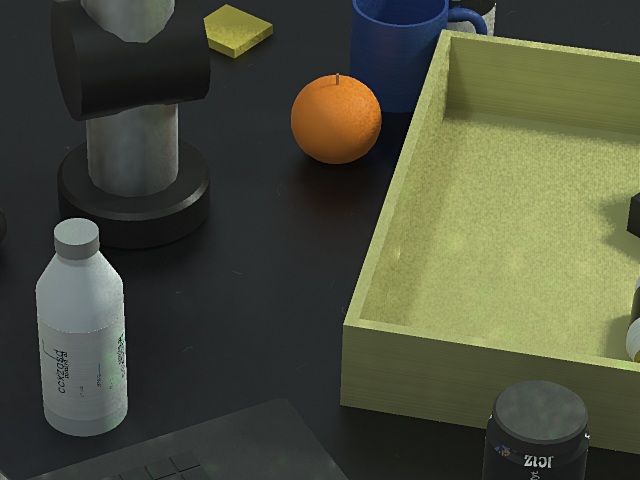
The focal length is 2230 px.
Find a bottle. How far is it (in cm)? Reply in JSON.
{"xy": [81, 334], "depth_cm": 152.0}
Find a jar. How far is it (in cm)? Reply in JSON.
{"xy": [536, 434], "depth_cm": 142.6}
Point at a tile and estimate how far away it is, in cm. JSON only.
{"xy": [234, 30], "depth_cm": 198.9}
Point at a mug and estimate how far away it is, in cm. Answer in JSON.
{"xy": [399, 46], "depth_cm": 186.7}
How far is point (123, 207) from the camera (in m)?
1.733
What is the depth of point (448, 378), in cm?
157.2
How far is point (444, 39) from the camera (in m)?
1.862
